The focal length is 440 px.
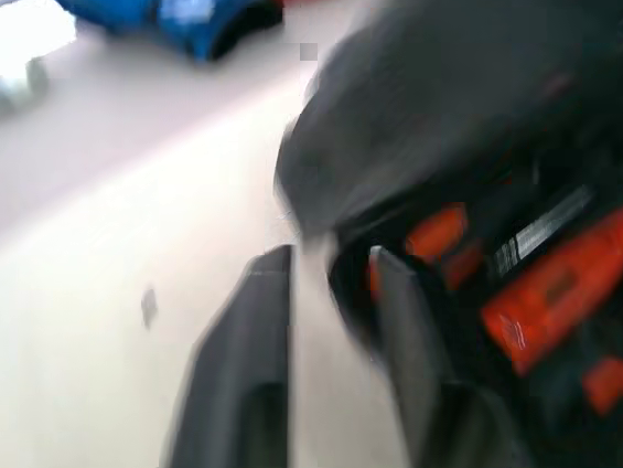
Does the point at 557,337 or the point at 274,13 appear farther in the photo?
the point at 274,13

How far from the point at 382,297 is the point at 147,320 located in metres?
0.118

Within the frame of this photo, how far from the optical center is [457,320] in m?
0.073

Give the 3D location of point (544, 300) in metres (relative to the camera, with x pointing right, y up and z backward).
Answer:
(0.071, -0.020, -0.134)

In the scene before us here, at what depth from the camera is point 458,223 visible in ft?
0.503

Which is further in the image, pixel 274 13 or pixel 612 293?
pixel 274 13

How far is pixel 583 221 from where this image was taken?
15.5cm

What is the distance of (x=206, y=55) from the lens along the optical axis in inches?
14.71

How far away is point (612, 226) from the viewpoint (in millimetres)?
151

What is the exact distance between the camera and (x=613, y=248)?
14.5 centimetres

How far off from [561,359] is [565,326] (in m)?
0.010

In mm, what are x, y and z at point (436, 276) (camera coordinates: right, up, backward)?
(24, -8, -86)

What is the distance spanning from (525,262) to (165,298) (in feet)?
0.460

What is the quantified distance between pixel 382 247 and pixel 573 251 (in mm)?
82

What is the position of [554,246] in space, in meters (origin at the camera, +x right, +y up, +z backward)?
(0.082, -0.004, -0.149)

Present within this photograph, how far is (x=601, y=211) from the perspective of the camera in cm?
15.7

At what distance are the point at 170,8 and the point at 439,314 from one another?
40.4 centimetres

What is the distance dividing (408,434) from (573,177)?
0.136 meters

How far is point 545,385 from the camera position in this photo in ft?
0.398

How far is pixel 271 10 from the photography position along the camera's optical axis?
400 millimetres
